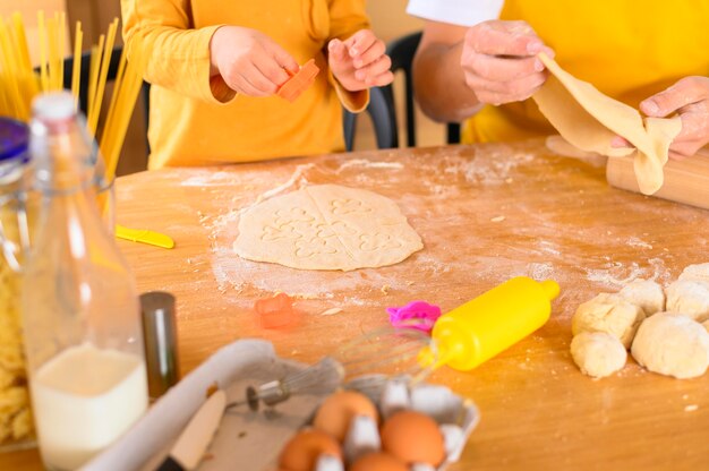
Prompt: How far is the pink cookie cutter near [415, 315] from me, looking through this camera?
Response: Around 121.6 cm

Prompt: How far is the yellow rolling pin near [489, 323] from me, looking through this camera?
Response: Around 112.8 cm

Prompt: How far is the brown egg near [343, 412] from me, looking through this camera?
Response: Around 96.2 cm

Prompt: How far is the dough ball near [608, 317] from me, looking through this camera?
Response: Around 116.9 cm

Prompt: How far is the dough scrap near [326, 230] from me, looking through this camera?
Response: Around 142.0 cm

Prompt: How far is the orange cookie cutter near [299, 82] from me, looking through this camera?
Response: Around 145.2 cm

